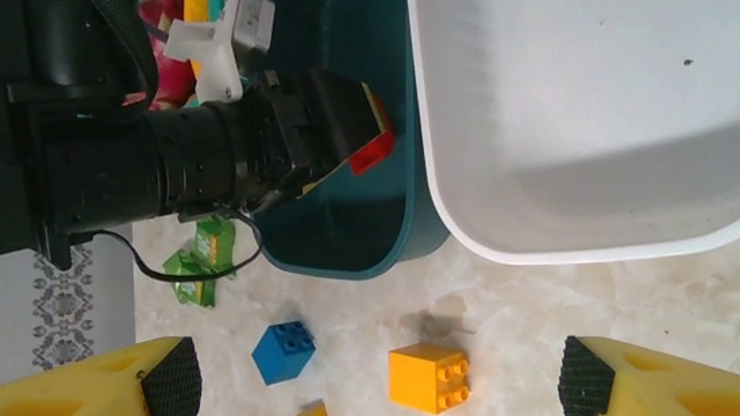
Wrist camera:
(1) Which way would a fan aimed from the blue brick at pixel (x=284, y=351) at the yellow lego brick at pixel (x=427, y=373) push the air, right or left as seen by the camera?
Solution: right
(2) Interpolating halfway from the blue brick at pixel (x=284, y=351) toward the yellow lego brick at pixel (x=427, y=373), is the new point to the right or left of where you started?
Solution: right
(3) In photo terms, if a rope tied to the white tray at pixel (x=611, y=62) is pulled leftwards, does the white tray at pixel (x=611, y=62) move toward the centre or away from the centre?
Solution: toward the centre
